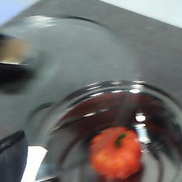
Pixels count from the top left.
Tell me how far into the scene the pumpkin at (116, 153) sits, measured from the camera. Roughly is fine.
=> 506 mm
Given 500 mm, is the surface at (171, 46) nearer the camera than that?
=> No
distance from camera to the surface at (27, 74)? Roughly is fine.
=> 363 mm
